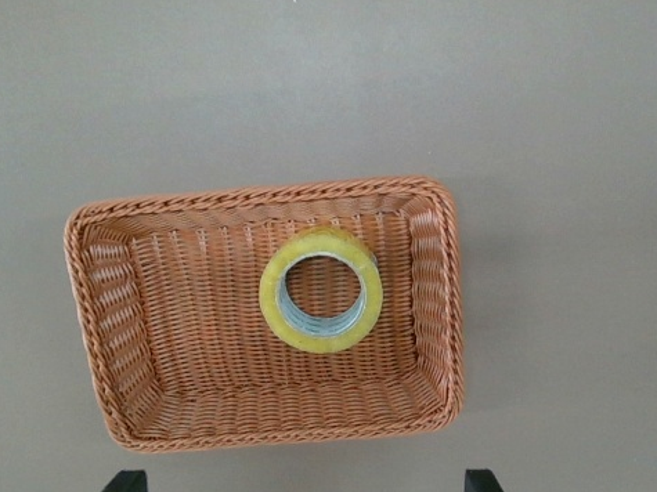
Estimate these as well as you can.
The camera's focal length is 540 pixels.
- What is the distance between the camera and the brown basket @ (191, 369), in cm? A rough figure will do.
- 55 cm
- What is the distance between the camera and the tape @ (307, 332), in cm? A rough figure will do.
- 48 cm
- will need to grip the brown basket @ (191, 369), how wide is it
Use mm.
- 236 mm
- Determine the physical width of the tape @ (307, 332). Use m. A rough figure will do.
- 0.11 m
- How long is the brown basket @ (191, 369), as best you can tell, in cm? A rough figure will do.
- 33 cm
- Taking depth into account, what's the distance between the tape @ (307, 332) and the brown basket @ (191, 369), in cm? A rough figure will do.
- 14 cm
